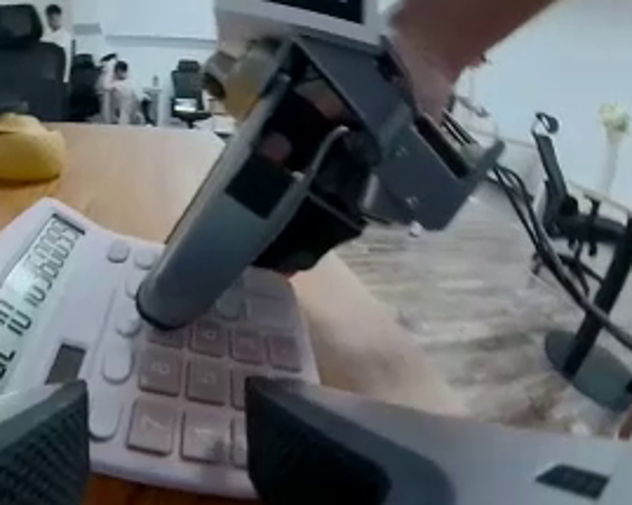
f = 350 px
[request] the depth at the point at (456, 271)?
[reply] 227.2cm.
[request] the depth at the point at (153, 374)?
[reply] 11.4cm.
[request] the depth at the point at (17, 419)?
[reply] 5.4cm.
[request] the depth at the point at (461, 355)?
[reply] 151.3cm.
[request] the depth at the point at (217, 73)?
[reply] 15.6cm.
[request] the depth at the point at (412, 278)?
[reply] 205.4cm.
